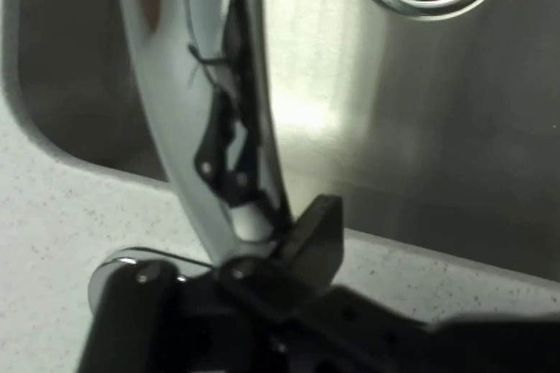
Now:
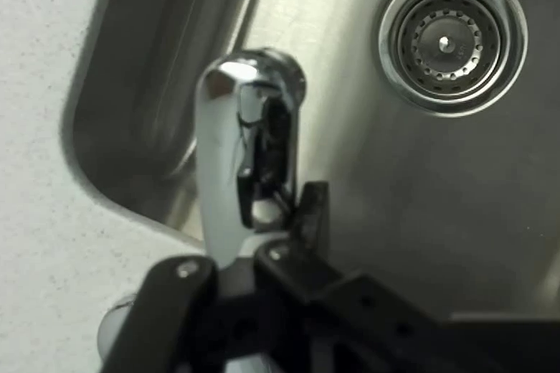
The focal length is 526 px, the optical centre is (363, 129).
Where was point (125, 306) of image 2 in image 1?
[108, 265]
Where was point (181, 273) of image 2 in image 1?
on the gripper
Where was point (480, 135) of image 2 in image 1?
[484, 34]
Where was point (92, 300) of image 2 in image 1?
[78, 265]
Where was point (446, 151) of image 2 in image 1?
[449, 59]
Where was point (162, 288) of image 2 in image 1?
on the gripper
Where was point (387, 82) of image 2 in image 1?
out of view
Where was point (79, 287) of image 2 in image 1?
[62, 254]
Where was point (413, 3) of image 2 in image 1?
out of view
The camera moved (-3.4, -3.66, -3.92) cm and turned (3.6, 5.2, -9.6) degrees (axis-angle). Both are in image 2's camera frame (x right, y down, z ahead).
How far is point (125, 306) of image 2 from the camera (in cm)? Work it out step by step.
Match in image 1: (108, 265)
Lens distortion: small
Without the rotation = (108, 265) rotated by (-3.6, -5.2, 9.6) degrees = (18, 257)
Shift in x = 18 - 125 = -107 px
Pixels from centre = 18 - 363 = -345 px
Depth = (focal length * move right - pixels from centre * move ahead) / shift = (526 * (-3.4) - (-345) * (-3.92)) / (-107) = (-1788.4 - 1352.4) / (-107) = -3140.8 / (-107) = 29.4 cm
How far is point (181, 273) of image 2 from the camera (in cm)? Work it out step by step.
Match in image 1: it moves with the camera, so can't triangulate
Depth by eye ~ 10.5 cm
